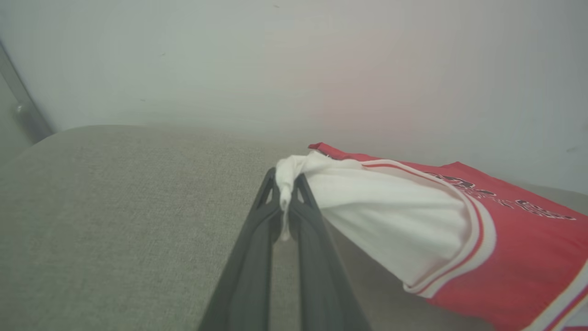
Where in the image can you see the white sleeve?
(367, 202)

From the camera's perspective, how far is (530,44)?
1.274ft

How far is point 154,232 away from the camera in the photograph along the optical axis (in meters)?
0.21

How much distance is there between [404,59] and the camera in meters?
0.43

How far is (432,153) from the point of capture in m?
0.55

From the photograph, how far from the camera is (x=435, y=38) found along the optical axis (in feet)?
1.31

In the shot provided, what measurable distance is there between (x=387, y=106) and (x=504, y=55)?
8.96 inches

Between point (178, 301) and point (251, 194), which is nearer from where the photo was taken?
point (178, 301)

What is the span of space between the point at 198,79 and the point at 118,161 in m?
0.27

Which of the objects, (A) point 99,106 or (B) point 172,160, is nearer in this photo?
(B) point 172,160

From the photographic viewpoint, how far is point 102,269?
182 millimetres

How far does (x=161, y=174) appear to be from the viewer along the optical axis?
10.95 inches

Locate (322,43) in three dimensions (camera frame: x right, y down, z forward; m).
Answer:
(0.059, -0.218, 0.424)

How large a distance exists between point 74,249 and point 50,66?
56.9 centimetres

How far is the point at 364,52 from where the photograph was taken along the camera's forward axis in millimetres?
426

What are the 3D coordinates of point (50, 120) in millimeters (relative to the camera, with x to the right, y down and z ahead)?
(-601, -95, 532)

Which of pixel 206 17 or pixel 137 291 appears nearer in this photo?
pixel 137 291

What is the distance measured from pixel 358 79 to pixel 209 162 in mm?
336
